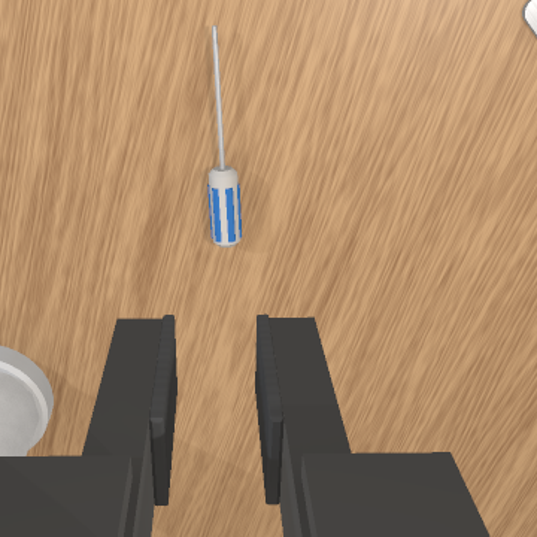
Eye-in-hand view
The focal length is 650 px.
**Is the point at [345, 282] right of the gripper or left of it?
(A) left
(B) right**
B

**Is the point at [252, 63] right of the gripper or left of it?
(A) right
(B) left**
A

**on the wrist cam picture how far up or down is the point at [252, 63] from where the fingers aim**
Up by 0.7 cm.

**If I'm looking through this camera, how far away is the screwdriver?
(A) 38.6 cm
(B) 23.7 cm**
A

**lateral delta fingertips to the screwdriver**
Right by 0.5 cm.

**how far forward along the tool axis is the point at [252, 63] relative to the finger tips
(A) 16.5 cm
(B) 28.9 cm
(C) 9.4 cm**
B

